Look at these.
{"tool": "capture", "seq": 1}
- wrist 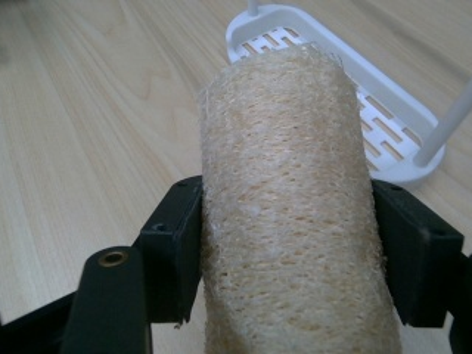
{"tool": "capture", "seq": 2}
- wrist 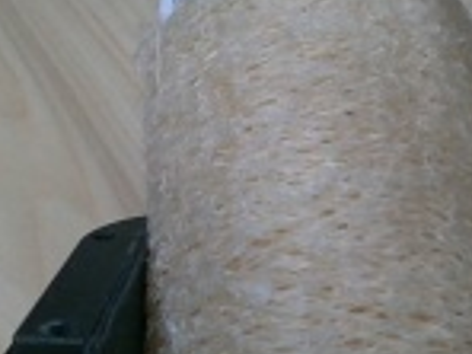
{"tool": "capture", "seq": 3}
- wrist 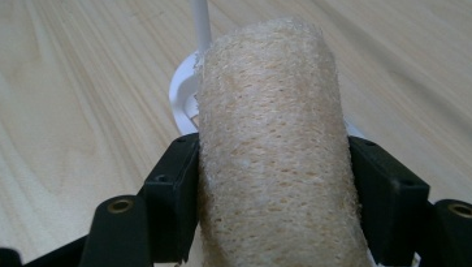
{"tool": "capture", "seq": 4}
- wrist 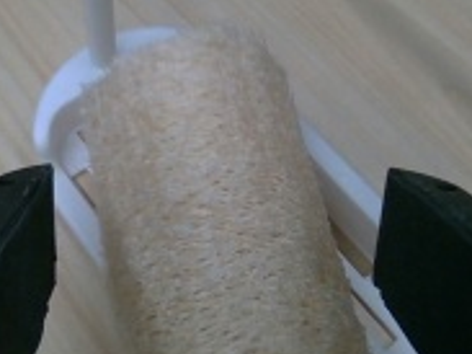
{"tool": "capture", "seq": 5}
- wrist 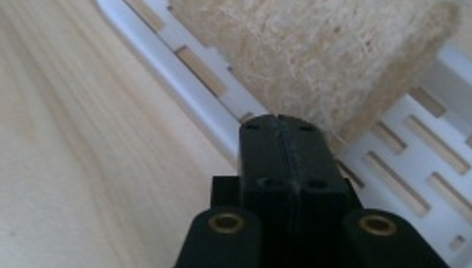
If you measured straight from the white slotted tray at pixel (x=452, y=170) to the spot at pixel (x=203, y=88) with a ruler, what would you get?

75 millimeters

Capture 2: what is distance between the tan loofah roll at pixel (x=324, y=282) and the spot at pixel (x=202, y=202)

18 millimeters

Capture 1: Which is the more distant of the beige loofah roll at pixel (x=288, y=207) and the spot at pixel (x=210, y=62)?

the spot at pixel (x=210, y=62)

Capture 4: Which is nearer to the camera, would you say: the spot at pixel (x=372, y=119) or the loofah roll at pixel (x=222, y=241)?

the loofah roll at pixel (x=222, y=241)

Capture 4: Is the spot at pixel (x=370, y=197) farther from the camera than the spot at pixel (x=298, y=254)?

yes

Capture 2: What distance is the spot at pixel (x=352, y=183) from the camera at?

75 millimeters

